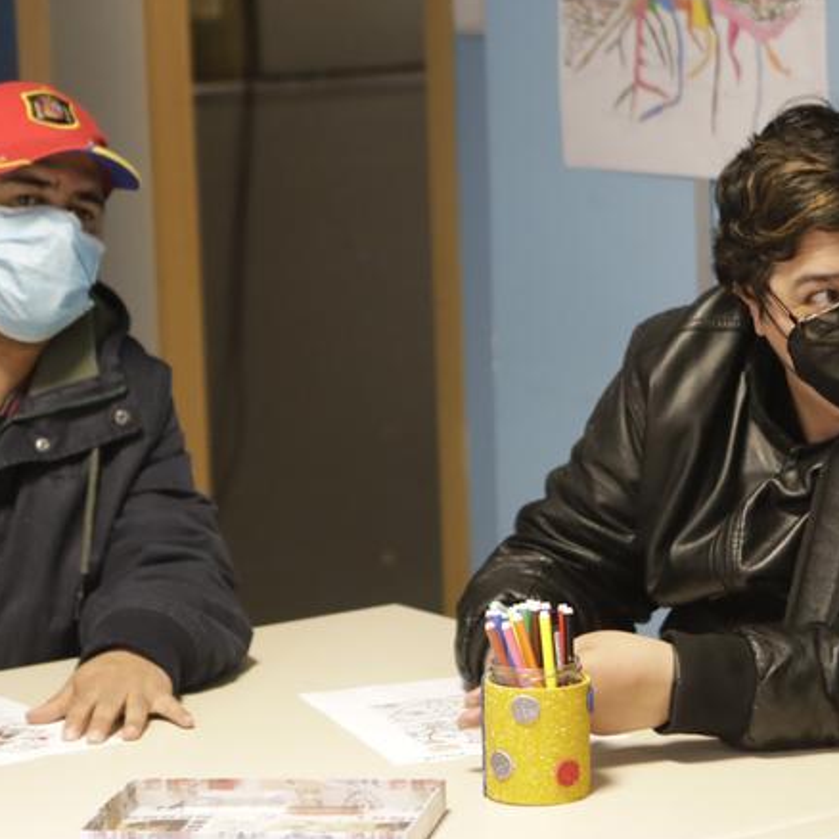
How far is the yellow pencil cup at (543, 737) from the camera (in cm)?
212.9
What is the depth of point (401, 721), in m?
2.438
